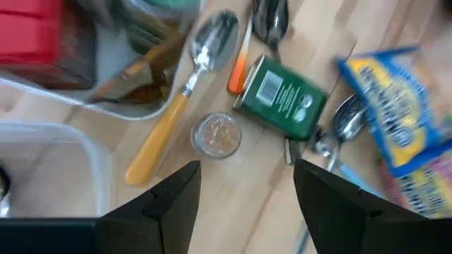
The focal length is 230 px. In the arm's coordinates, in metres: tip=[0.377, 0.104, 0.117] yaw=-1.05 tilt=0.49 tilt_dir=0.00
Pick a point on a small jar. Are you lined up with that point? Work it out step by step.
Small jar: at (215, 135)
Going straight down, the gripper lands at: (217, 160)
Gap right in the picture ~ -0.002 m
Gap up in the picture ~ 0.019 m
Picture right, in the arm's axes = (cos(yaw), sin(yaw)) = (cos(-1.05), sin(-1.05)) = (0.498, -0.867)
Picture up, in the arm's axes = (-sin(yaw), cos(yaw)) = (0.867, 0.498)
Move = gap right * picture right + gap up * picture up = -0.002 * (0.498, -0.867) + 0.019 * (0.867, 0.498) = (0.015, 0.011) m
New position = tip + move = (0.377, 0.104) + (0.015, 0.011) = (0.392, 0.115) m
Length of the move = sqrt(0.015**2 + 0.011**2) = 0.019 m
Lined up (within 0.02 m)? 0.019 < 0.02, so yes
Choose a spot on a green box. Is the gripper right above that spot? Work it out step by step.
Green box: at (281, 98)
Going straight down, the gripper lands at: (217, 160)
Gap right in the picture ~ 0.069 m
Gap up in the picture ~ 0.058 m
Picture right, in the arm's axes = (cos(yaw), sin(yaw)) = (cos(-1.05), sin(-1.05)) = (0.498, -0.867)
Picture up, in the arm's axes = (-sin(yaw), cos(yaw)) = (0.867, 0.498)
Move = gap right * picture right + gap up * picture up = 0.069 * (0.498, -0.867) + 0.058 * (0.867, 0.498) = (0.085, -0.031) m
New position = tip + move = (0.377, 0.104) + (0.085, -0.031) = (0.462, 0.073) m
Length of the move = sqrt(0.085**2 + (-0.031)**2) = 0.090 m
Lined up (within 0.02 m)? 0.090 >= 0.02, so no
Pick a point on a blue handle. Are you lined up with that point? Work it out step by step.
Blue handle: at (349, 173)
Going straight down, the gripper lands at: (217, 160)
Gap right in the picture ~ 0.172 m
Gap up in the picture ~ -0.021 m
Picture right, in the arm's axes = (cos(yaw), sin(yaw)) = (cos(-1.05), sin(-1.05)) = (0.498, -0.867)
Picture up, in the arm's axes = (-sin(yaw), cos(yaw)) = (0.867, 0.498)
Move = gap right * picture right + gap up * picture up = 0.172 * (0.498, -0.867) + (-0.021) * (0.867, 0.498) = (0.067, -0.160) m
New position = tip + move = (0.377, 0.104) + (0.067, -0.160) = (0.444, -0.056) m
Length of the move = sqrt(0.067**2 + (-0.160)**2) = 0.173 m
Lined up (within 0.02 m)? 0.173 >= 0.02, so no
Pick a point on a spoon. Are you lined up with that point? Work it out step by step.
Spoon: at (214, 42)
Going straight down, the gripper lands at: (217, 160)
Gap right in the picture ~ 0.004 m
Gap up in the picture ~ 0.112 m
Picture right, in the arm's axes = (cos(yaw), sin(yaw)) = (cos(-1.05), sin(-1.05)) = (0.498, -0.867)
Picture up, in the arm's axes = (-sin(yaw), cos(yaw)) = (0.867, 0.498)
Move = gap right * picture right + gap up * picture up = 0.004 * (0.498, -0.867) + 0.112 * (0.867, 0.498) = (0.099, 0.052) m
New position = tip + move = (0.377, 0.104) + (0.099, 0.052) = (0.476, 0.156) m
Length of the move = sqrt(0.099**2 + 0.052**2) = 0.112 m
Lined up (within 0.02 m)? 0.112 >= 0.02, so no
